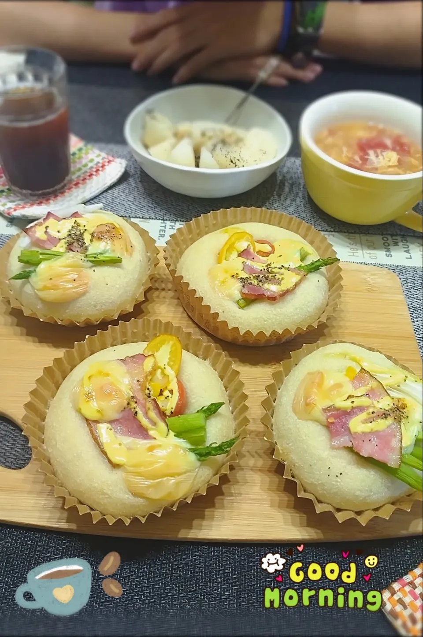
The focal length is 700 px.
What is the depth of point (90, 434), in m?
0.358
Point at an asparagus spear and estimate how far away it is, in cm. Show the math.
Pixel: (52, 253)
Edge pixels: (19, 256), (121, 258)
Size in pixels = sqrt((121 - 19)^2 + (258 - 256)^2) = 102 px
Physical size: about 6.0 cm
Depth = focal length * physical size / size in pixels = 700 * 6.0 / 102 = 41.2 cm
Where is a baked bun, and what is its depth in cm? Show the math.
Pixel: (147, 469)
Edge pixels: (50, 459), (227, 402)
Size in pixels = sqrt((227 - 50)^2 + (459 - 402)^2) = 186 px
Physical size: about 9.5 cm
Depth = focal length * physical size / size in pixels = 700 * 9.5 / 186 = 35.8 cm
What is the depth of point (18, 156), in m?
0.480
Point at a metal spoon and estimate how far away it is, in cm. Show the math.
Pixel: (253, 88)
Edge pixels: (227, 123), (276, 57)
Size in pixels = sqrt((276 - 227)^2 + (123 - 57)^2) = 82 px
Physical size: about 7.6 cm
Depth = focal length * physical size / size in pixels = 700 * 7.6 / 82 = 64.9 cm
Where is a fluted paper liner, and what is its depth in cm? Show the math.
Pixel: (120, 339)
Edge pixels: (24, 429), (236, 371)
Size in pixels = sqrt((236 - 24)^2 + (429 - 371)^2) = 220 px
Physical size: about 12.5 cm
Depth = focal length * physical size / size in pixels = 700 * 12.5 / 220 = 39.8 cm
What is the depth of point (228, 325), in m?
0.413
